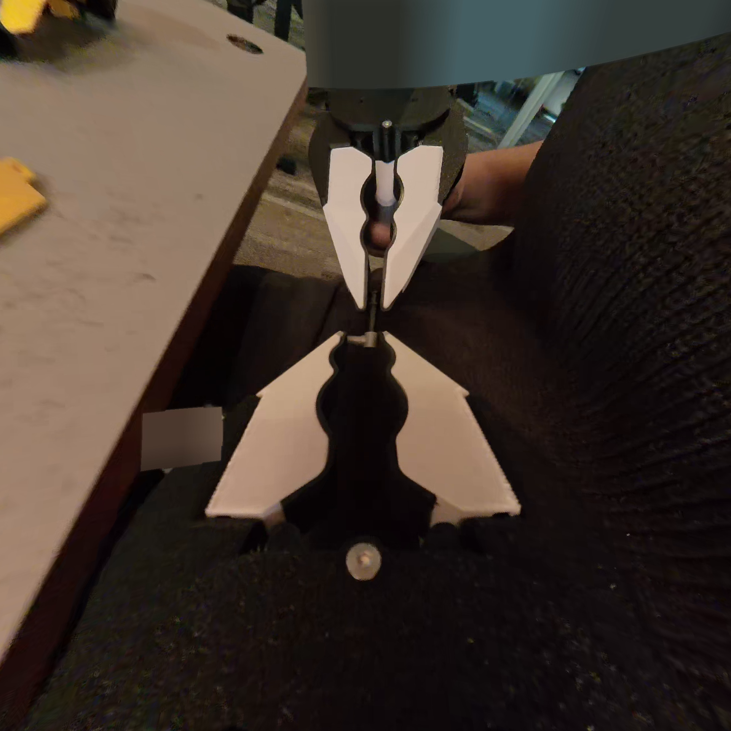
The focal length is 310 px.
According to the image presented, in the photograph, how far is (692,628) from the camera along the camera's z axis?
8.4cm

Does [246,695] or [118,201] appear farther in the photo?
[118,201]

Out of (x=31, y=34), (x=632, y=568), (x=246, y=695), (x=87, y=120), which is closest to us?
(x=246, y=695)

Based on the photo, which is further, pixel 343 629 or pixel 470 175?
pixel 470 175

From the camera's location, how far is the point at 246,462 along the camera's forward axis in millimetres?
73

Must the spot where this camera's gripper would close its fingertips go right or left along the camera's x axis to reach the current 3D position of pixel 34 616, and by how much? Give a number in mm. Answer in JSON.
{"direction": "left", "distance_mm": 81}

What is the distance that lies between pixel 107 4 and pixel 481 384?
0.366m

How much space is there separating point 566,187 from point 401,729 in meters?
0.219

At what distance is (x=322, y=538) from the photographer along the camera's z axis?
126mm

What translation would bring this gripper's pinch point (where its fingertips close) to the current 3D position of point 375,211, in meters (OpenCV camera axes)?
(0.007, -0.093, 0.062)

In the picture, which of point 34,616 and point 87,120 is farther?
point 87,120

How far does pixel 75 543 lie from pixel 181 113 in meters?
0.254

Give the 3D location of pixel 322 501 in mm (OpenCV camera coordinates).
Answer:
(-10, 32, 72)

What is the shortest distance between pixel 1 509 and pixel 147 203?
14.1 centimetres

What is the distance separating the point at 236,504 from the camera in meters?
0.064

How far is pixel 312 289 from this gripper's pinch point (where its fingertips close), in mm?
182

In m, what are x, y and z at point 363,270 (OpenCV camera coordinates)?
(-0.001, -0.048, 0.157)

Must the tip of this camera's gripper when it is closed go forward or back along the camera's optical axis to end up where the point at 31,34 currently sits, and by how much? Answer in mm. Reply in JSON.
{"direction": "forward", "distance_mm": 39}

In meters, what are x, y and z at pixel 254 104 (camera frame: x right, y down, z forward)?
(-0.091, -0.214, 0.252)

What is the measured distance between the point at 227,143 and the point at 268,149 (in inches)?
1.13

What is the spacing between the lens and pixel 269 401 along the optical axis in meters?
0.092

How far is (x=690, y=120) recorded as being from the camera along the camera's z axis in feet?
0.384

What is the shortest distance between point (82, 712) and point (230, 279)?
0.991ft

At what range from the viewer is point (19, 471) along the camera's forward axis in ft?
0.279

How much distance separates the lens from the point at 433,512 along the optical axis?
0.067 m

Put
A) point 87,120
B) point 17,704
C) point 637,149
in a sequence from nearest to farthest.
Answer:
point 17,704 < point 637,149 < point 87,120

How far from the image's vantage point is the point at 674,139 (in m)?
0.121
